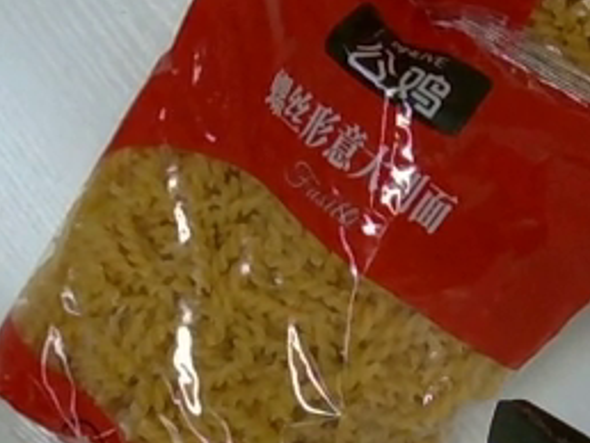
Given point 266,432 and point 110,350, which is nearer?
point 266,432

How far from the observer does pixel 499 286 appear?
0.277 meters

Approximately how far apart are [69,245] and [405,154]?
0.436 ft

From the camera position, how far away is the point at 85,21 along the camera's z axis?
34.1cm

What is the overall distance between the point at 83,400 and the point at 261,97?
126 millimetres

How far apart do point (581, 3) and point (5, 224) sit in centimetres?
22.5

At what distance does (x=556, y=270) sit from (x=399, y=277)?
0.162ft

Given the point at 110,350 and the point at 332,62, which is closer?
the point at 332,62

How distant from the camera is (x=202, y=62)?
0.310 m

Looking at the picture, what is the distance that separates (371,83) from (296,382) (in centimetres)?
9.7

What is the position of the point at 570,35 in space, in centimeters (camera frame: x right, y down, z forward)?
(8.4, -5.6, 28.1)

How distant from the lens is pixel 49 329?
1.071 feet

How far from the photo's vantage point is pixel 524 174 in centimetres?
26.9

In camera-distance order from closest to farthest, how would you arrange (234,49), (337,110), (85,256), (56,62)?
(337,110)
(234,49)
(85,256)
(56,62)

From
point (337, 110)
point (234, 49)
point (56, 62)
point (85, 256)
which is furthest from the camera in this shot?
point (56, 62)

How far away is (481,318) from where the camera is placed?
28.0 cm

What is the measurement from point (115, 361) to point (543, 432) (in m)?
0.214

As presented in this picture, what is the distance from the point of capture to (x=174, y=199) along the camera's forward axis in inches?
12.35

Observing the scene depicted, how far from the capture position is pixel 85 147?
0.346 m

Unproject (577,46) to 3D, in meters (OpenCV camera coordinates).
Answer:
(0.086, -0.053, 0.281)

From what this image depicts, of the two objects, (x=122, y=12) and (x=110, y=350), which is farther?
(x=122, y=12)

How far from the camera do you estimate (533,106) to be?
0.272 meters

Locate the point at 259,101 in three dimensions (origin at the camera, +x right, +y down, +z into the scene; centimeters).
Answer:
(-1.2, -3.8, 29.5)
